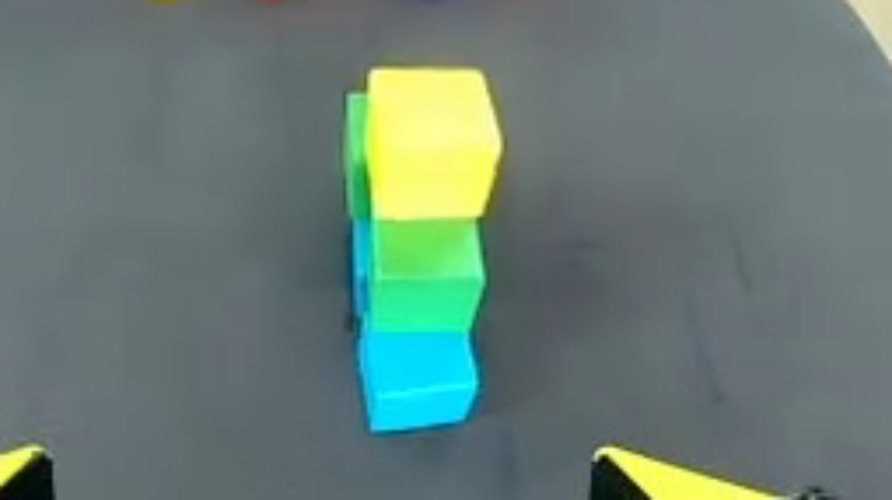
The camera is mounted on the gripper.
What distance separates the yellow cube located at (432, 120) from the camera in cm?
19.4

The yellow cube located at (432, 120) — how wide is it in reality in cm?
3.5

